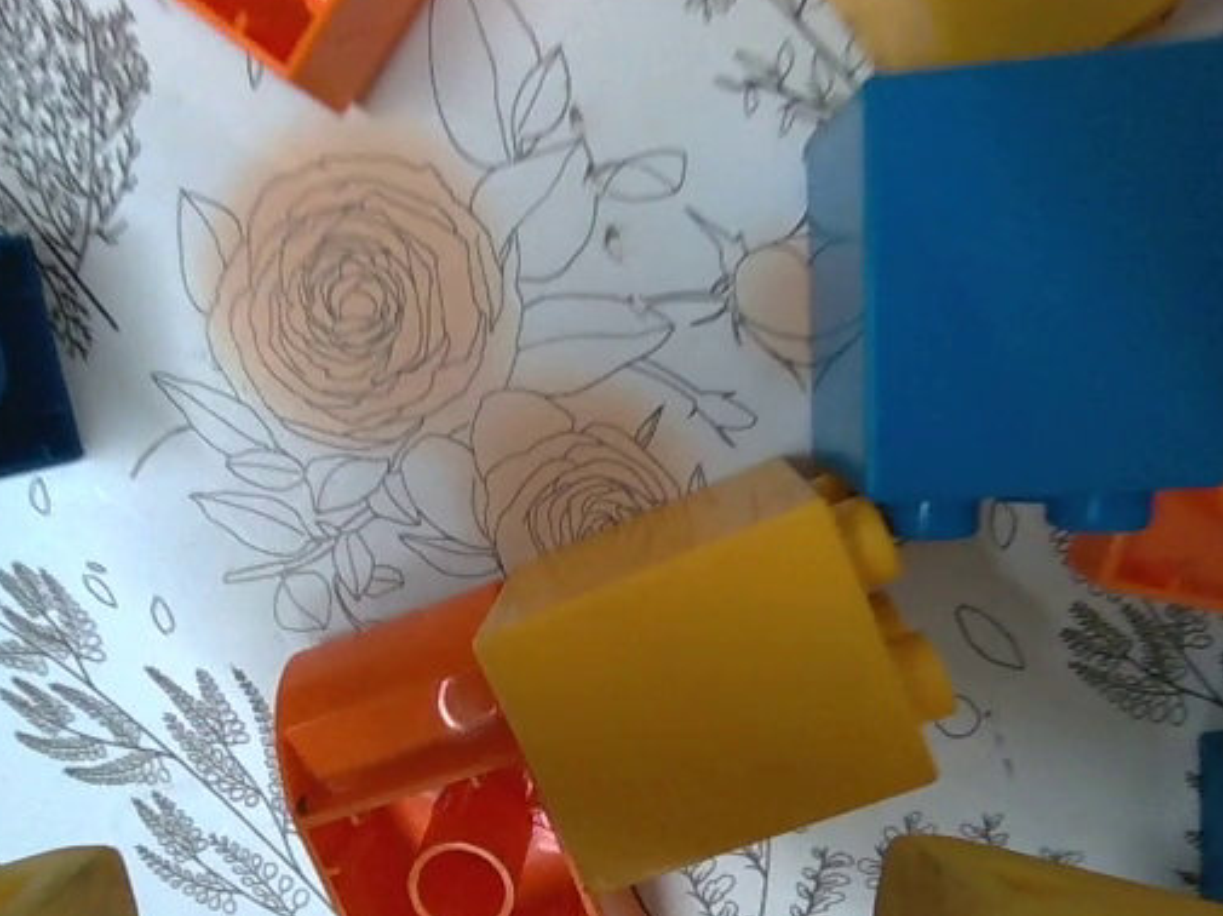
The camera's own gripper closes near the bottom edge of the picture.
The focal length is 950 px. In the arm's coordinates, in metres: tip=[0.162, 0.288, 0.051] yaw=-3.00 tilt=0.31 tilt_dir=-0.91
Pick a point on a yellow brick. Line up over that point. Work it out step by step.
Yellow brick: at (708, 672)
Spot straight below the gripper: (540, 756)
Offset right in the picture ≈ 0.019 m
Offset up in the picture ≈ 0.020 m
Picture right, in the arm's axes = (cos(yaw), sin(yaw)) = (cos(-3.00), sin(-3.00)) = (-0.990, -0.141)
Picture up, in the arm's axes = (-sin(yaw), cos(yaw)) = (0.141, -0.990)
Move = offset right · picture right + offset up · picture up = 0.019 · (-0.990, -0.141) + 0.020 · (0.141, -0.990) = (-0.016, -0.022) m
Goal = tip + move = (0.162, 0.288) + (-0.016, -0.022) = (0.146, 0.266) m
Distance to move = √((-0.016)² + (-0.022)²) = 0.027 m
Lined up already (within 0.02 m)? 0.027 ≥ 0.02, so no
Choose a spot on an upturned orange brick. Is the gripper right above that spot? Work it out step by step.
Upturned orange brick: at (439, 914)
Spot straight below the gripper: (540, 756)
Offset right in the picture ≈ -0.011 m
Offset up in the picture ≈ -0.017 m
Picture right, in the arm's axes = (cos(yaw), sin(yaw)) = (cos(-3.00), sin(-3.00)) = (-0.990, -0.141)
Picture up, in the arm's axes = (-sin(yaw), cos(yaw)) = (0.141, -0.990)
Move = offset right · picture right + offset up · picture up = -0.011 · (-0.990, -0.141) + (-0.017) · (0.141, -0.990) = (0.008, 0.018) m
Goal = tip + move = (0.162, 0.288) + (0.008, 0.018) = (0.170, 0.306) m
Distance to move = √(0.008² + 0.018²) = 0.01970 m
Lined up (within 0.02 m)? 0.01970 < 0.02, so yes
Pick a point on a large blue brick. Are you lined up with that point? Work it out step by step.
Large blue brick: at (1042, 270)
Spot straight below the gripper: (540, 756)
Offset right in the picture ≈ 0.049 m
Offset up in the picture ≈ 0.059 m
Picture right, in the arm's axes = (cos(yaw), sin(yaw)) = (cos(-3.00), sin(-3.00)) = (-0.990, -0.141)
Picture up, in the arm's axes = (-sin(yaw), cos(yaw)) = (0.141, -0.990)
Move = offset right · picture right + offset up · picture up = 0.049 · (-0.990, -0.141) + 0.059 · (0.141, -0.990) = (-0.040, -0.065) m
Goal = tip + move = (0.162, 0.288) + (-0.040, -0.065) = (0.122, 0.223) m
Distance to move = √((-0.040)² + (-0.065)²) = 0.076 m
Lined up (within 0.02 m)? 0.076 ≥ 0.02, so no
